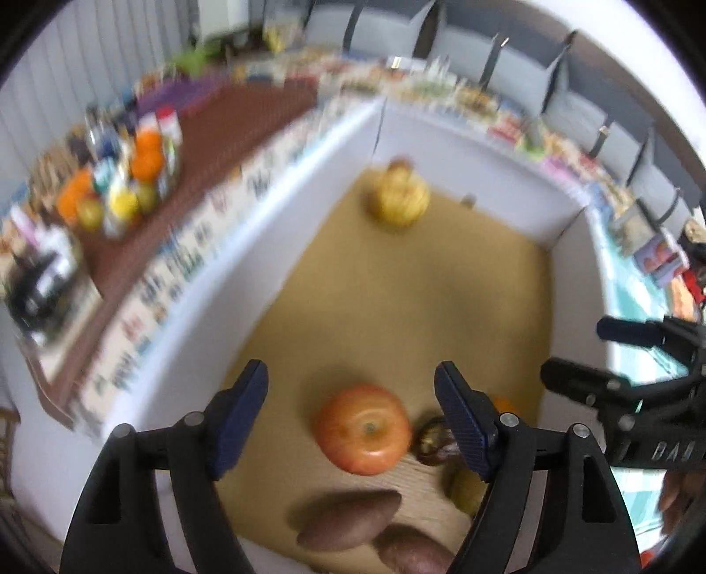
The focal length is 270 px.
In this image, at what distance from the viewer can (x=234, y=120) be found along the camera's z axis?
0.536 metres

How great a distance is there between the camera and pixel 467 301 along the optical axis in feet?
0.867

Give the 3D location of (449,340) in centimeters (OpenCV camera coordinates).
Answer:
(9.5, 4.6, 24.4)

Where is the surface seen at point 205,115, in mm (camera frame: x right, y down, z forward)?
(-396, -485, 554)

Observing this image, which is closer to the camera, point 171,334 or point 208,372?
point 171,334

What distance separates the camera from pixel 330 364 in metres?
0.225

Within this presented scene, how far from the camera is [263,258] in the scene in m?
0.196

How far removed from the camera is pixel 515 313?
26.2cm

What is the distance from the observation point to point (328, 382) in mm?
218

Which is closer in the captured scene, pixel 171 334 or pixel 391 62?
pixel 171 334

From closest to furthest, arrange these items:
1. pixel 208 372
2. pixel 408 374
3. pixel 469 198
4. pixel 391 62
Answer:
1. pixel 208 372
2. pixel 408 374
3. pixel 469 198
4. pixel 391 62

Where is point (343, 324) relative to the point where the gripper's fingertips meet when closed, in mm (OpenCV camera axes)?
(-6, -6, 112)

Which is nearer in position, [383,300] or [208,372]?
[208,372]

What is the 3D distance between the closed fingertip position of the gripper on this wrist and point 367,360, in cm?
10.3

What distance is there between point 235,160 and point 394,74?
28.30 inches

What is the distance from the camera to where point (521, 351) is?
0.797 feet

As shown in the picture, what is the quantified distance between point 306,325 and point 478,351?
0.544 feet

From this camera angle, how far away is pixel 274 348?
0.744 ft

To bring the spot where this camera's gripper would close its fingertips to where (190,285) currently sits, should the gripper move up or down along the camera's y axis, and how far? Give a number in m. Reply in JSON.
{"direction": "up", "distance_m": 0.039}

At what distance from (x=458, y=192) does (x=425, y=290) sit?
0.162 meters

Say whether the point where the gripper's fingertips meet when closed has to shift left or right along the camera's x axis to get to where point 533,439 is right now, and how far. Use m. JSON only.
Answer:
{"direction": "right", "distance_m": 0.055}

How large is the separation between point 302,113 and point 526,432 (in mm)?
789

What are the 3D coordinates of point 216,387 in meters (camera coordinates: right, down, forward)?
(-0.113, 0.080, 0.203)

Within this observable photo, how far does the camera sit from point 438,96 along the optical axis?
70.1 centimetres

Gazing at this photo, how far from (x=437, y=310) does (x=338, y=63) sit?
1.065m

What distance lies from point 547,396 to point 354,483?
20.7 centimetres

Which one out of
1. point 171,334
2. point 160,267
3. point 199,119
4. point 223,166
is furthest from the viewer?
point 199,119
